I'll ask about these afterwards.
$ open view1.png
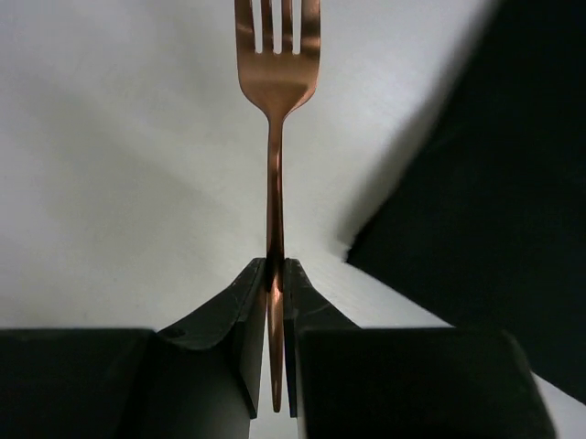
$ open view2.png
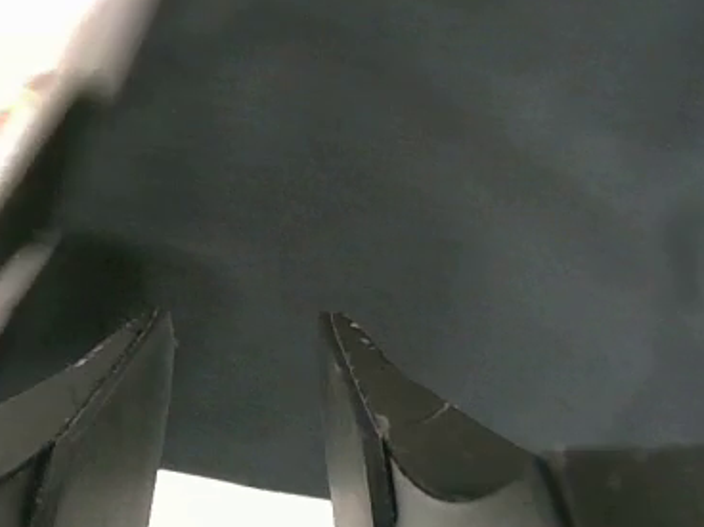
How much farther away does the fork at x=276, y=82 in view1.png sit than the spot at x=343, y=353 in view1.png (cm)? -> 8.5
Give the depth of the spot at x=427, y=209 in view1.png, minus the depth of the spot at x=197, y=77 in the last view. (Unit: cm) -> 5.6
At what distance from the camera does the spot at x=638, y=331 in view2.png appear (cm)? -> 30.4
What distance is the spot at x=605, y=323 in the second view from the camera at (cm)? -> 28.8
